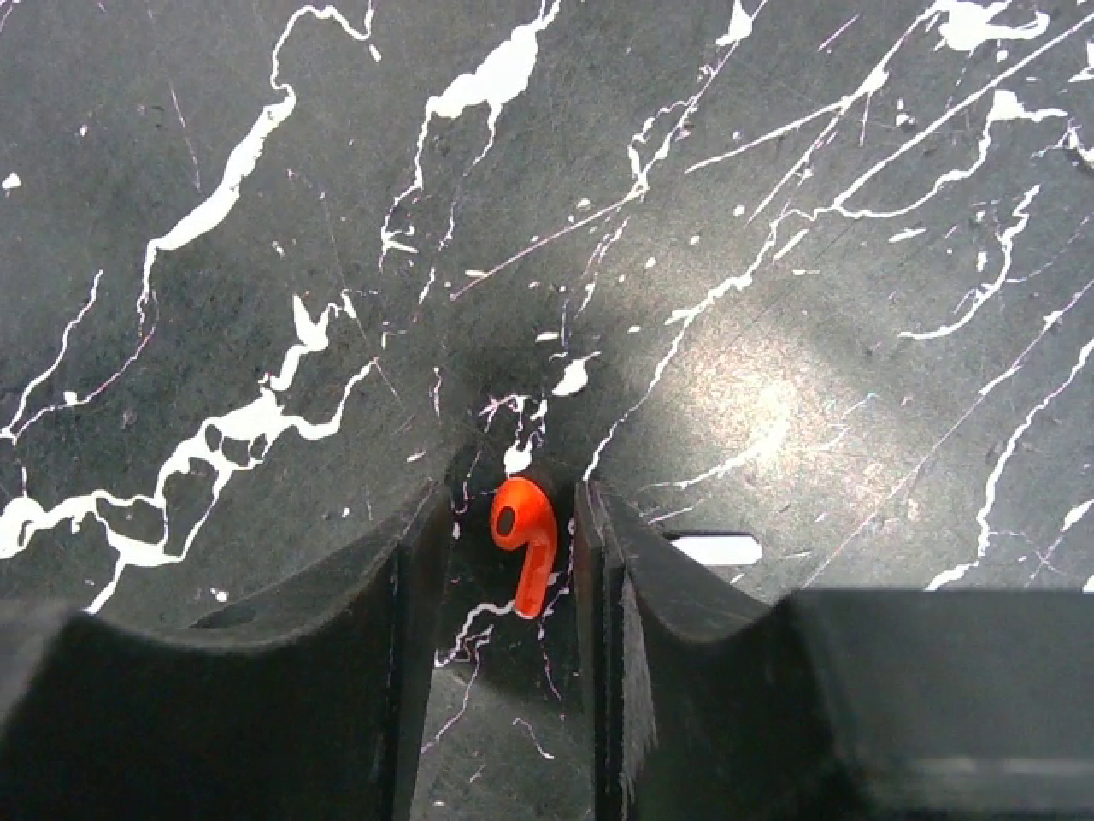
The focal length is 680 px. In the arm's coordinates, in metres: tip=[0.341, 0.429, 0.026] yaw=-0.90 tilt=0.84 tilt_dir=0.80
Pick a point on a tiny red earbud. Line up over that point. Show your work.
Tiny red earbud: at (522, 513)
Spot straight below the gripper: (512, 492)
Offset right in the picture ≈ 0.002 m
Offset up in the picture ≈ -0.004 m
Picture right, in the arm's axes = (cos(yaw), sin(yaw)) = (cos(-0.90), sin(-0.90)) = (0.622, -0.783)
Picture up, in the arm's axes = (-sin(yaw), cos(yaw)) = (0.783, 0.622)
Move = offset right * picture right + offset up * picture up = 0.002 * (0.622, -0.783) + (-0.004) * (0.783, 0.622) = (-0.002, -0.004) m
Goal = tip + move = (0.341, 0.429) + (-0.002, -0.004) = (0.339, 0.425) m
Length of the move = sqrt((-0.002)^2 + (-0.004)^2) = 0.004 m
Lined up before moving (within 0.02 m)? 0.004 < 0.02, so yes
